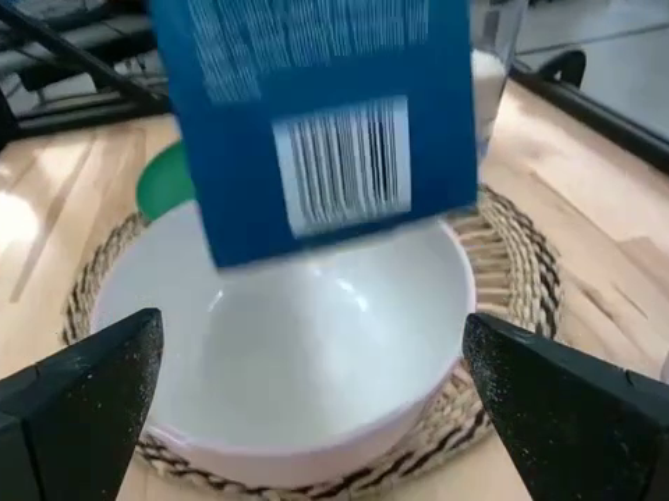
1. Fingertips to the white bowl @ 297,347, what's the distance (cm)?
16.6
